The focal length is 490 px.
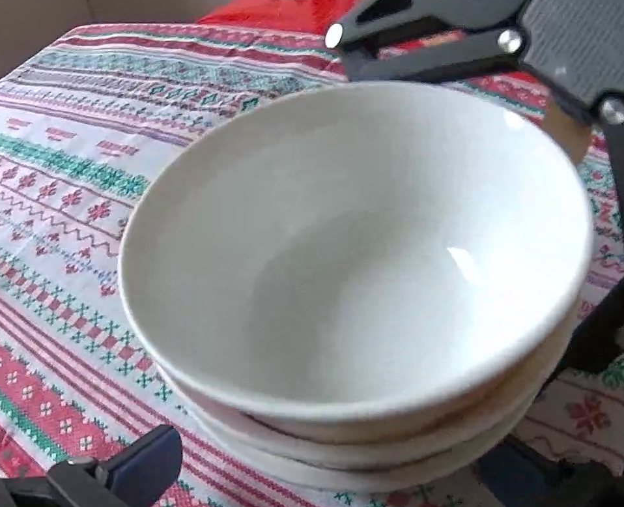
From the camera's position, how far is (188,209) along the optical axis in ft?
0.429

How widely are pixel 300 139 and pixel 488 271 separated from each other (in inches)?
2.69

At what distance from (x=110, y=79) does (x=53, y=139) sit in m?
0.084

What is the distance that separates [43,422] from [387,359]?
145mm

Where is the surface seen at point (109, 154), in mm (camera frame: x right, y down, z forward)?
(-129, -66, 288)

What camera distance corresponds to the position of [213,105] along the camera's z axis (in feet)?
1.013

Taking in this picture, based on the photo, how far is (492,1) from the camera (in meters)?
0.132

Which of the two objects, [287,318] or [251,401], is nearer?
[251,401]

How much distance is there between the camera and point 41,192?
27.2cm

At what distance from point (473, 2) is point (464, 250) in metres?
0.081

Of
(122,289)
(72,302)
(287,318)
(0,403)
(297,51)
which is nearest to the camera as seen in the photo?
(122,289)

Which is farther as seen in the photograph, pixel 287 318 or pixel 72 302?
pixel 72 302

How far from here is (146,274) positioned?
108 mm

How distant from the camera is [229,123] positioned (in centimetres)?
14.1

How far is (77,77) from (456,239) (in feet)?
1.276

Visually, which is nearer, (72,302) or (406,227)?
(406,227)

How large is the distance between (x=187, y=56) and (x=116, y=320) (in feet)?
0.853

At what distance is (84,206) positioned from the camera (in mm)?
256

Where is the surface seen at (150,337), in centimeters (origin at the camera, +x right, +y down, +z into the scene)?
(-3.1, 1.6, 8.9)

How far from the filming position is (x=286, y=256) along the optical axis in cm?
14.8

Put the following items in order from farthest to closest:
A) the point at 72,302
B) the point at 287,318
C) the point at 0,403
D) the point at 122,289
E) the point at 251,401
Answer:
the point at 72,302, the point at 0,403, the point at 287,318, the point at 122,289, the point at 251,401

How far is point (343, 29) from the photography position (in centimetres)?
17.0

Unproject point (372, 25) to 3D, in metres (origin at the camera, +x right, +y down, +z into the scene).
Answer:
(0.021, -0.083, 0.162)
